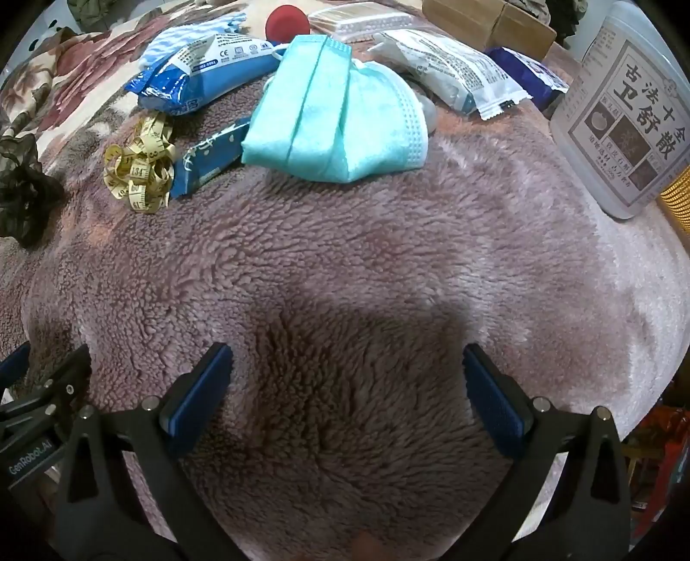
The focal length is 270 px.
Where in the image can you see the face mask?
[334, 115]

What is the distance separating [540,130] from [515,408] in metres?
0.146

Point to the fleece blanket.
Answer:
(345, 259)

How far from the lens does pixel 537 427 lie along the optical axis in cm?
5.2

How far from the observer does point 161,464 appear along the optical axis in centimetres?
4.2

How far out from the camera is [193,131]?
12.1cm

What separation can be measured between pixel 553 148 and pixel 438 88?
0.073 m

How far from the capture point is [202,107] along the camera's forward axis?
0.417 feet

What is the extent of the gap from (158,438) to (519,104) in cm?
23.2

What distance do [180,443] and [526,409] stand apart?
0.347 feet

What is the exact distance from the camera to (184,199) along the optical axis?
105mm

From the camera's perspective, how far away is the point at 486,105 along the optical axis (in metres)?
0.107

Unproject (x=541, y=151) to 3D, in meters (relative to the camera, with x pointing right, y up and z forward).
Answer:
(0.104, 0.064, 0.098)

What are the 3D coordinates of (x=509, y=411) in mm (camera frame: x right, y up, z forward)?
(51, -41, 61)

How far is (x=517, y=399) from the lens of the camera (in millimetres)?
63

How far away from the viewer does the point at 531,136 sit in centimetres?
10.1

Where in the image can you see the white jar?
[620,115]
